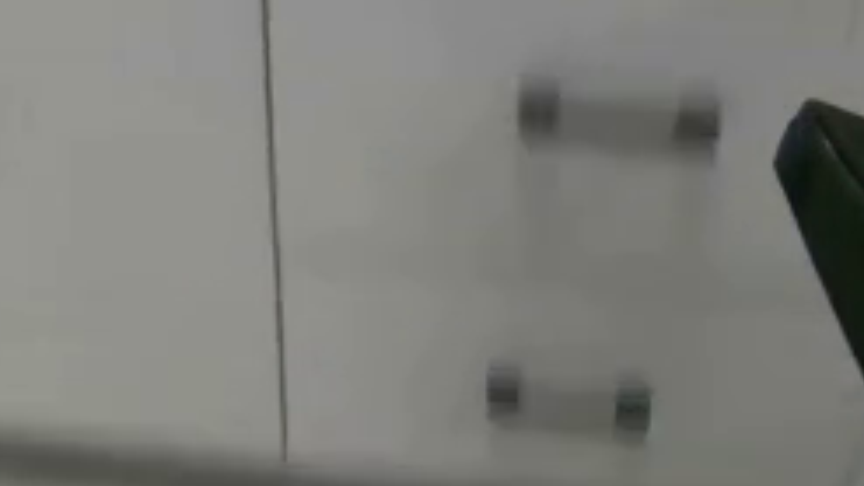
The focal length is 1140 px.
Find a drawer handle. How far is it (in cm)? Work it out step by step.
Pixel: (624, 127)
Opposite edges: (515, 112), (718, 125)
Size in the image = sqrt((718 - 515)**2 + (125 - 112)**2) = 203 px
True size ~ 10.4 cm
Depth = focal length * true size / size in the image = 1140 * 10.4 / 203 = 58.4 cm
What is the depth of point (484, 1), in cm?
57.2
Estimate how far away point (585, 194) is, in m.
0.628
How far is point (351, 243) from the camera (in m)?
0.677
